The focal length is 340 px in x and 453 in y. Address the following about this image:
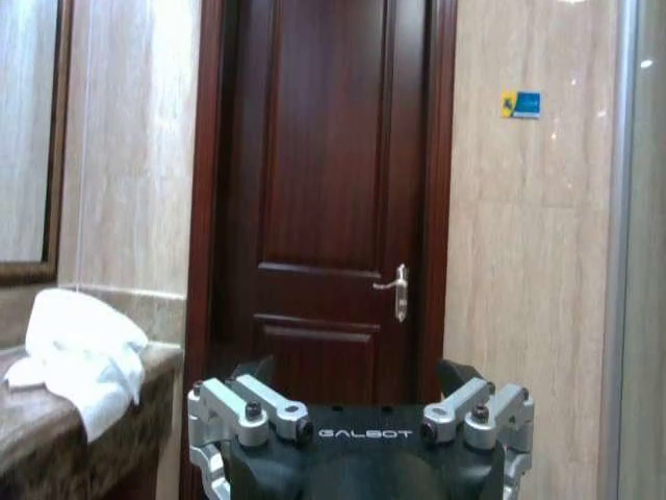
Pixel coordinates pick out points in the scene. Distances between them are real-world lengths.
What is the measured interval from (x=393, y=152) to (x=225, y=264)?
62.9cm

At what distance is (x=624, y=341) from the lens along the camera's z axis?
99.6 centimetres

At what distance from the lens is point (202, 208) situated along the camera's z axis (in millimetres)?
1034

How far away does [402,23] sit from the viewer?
3.708 feet

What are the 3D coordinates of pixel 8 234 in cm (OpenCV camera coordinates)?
(-100.5, -4.4, 102.5)

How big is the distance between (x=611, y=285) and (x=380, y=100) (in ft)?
2.77

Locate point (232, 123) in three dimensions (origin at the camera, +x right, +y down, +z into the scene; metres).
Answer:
(-0.355, -0.330, 1.136)

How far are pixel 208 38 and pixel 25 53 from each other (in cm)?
56.5

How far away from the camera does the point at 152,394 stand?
35.76 inches

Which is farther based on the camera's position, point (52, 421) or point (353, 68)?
point (353, 68)

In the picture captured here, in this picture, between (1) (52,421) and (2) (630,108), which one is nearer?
(1) (52,421)

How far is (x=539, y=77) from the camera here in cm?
105.1

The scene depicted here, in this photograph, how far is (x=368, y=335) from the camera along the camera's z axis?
44.36 inches

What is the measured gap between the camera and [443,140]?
1.03 metres

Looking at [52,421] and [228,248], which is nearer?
[52,421]

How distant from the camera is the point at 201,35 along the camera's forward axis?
1.04m

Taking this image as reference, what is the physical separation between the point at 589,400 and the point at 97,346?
1368 millimetres
